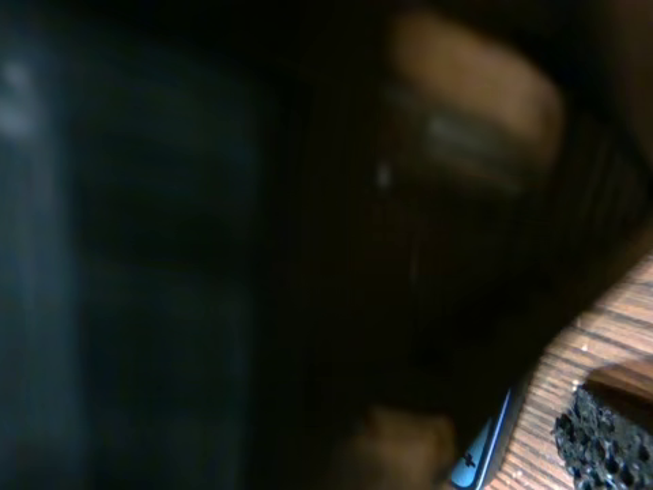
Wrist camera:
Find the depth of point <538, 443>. about 4.1 in
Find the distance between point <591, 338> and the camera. about 3.5 in
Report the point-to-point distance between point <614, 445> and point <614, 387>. about 0.5 in
